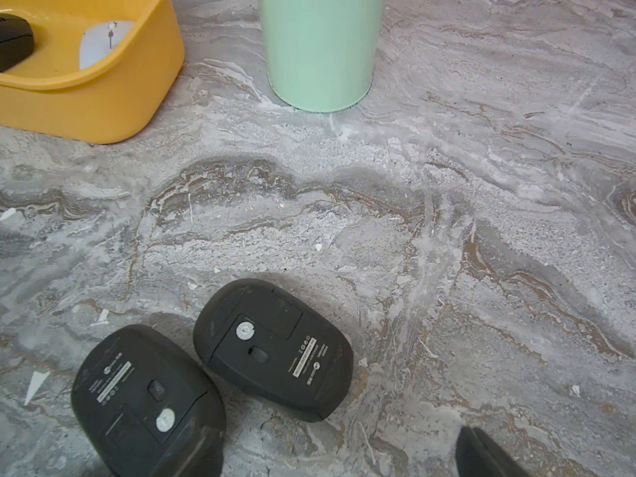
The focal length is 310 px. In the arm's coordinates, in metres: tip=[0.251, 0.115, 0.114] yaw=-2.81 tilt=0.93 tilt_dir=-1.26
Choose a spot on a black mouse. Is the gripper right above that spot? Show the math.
Black mouse: at (141, 393)
Going straight down, the gripper lands at: (338, 438)
Gap right in the image: about -0.107 m
Gap up in the image: about 0.020 m
Image right, in the arm's axes = (cos(yaw), sin(yaw)) = (cos(-2.81), sin(-2.81)) = (-0.946, -0.326)
Image up, in the arm's axes = (-sin(yaw), cos(yaw)) = (0.326, -0.946)
Move = gap right * image right + gap up * image up = -0.107 * (-0.946, -0.326) + 0.020 * (0.326, -0.946) = (0.108, 0.016) m
New position = tip + move = (0.251, 0.115) + (0.108, 0.016) = (0.359, 0.131) m
Distance to move = sqrt(0.108^2 + 0.016^2) = 0.109 m
Lined up (within 0.02 m)? 0.109 >= 0.02, so no
